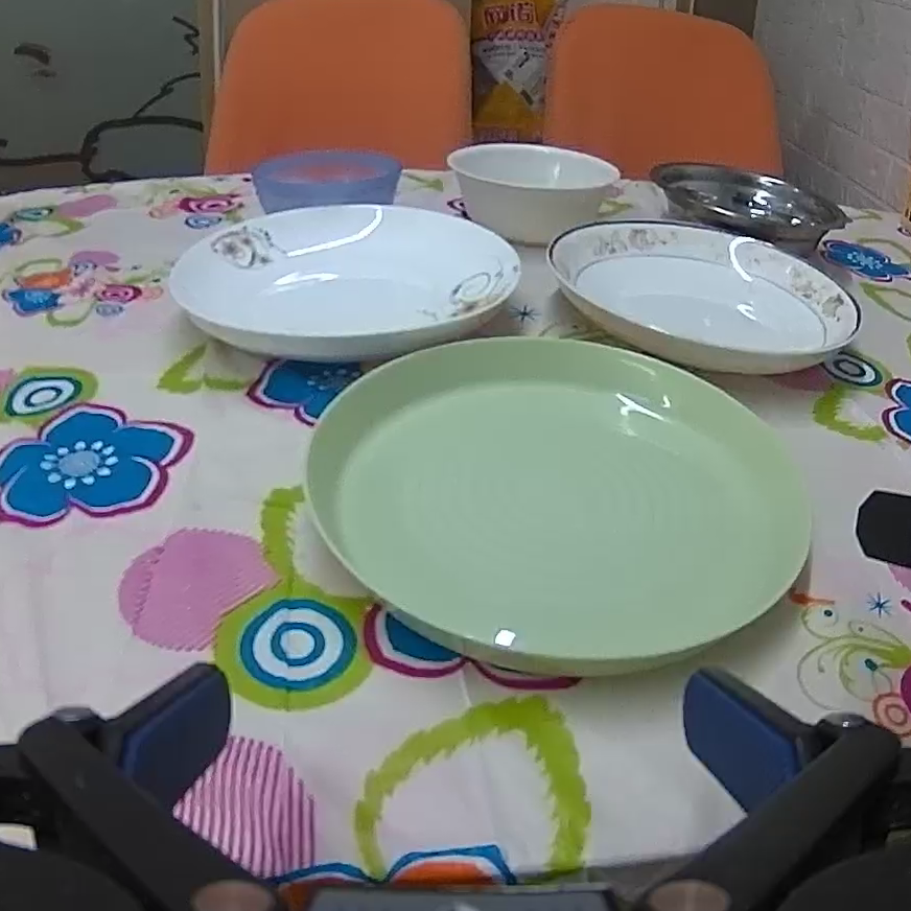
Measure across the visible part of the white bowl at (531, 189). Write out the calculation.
True size ≈ 9.7 cm
Edge pixels: (459, 192), (612, 199)
Size in pixels = √((612 - 459)² + (199 - 192)²) = 153 px
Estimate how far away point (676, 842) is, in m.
0.18
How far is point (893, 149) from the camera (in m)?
0.92
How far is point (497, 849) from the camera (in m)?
0.17
